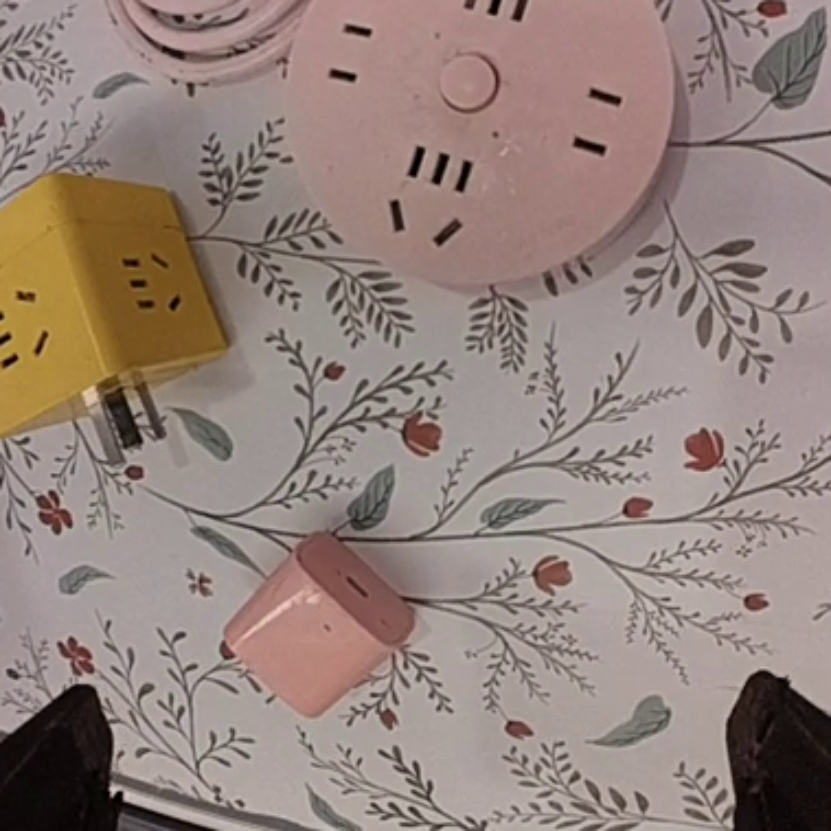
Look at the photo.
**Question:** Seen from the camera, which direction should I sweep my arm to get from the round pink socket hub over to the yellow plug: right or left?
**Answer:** left

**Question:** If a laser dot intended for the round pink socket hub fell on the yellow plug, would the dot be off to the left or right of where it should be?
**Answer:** left

